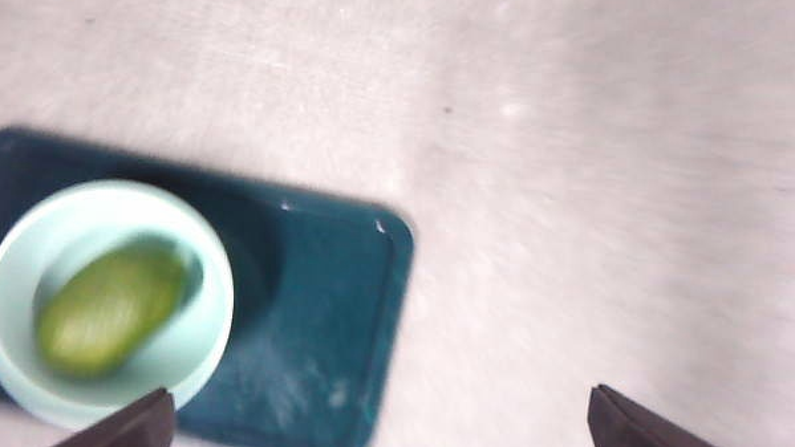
**Question:** To bring the avocado to the dark tray located at (320,264), should the robot move it toward the left or the right side of the image? Return JSON.
**Answer:** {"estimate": "right"}

**Question:** In the photo, is the dark tray located at (320,264) right or left of the bowl located at (89,218)? Return JSON.
**Answer:** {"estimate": "right"}

**Question:** To drag the bowl located at (89,218) across to the avocado, does it go up or down in the image? Return JSON.
**Answer:** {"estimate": "down"}

**Question:** After the gripper moves 9 centimeters in its pointing direction, are the fingertips beyond the point level with the bowl located at (89,218)? Return JSON.
**Answer:** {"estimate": false}

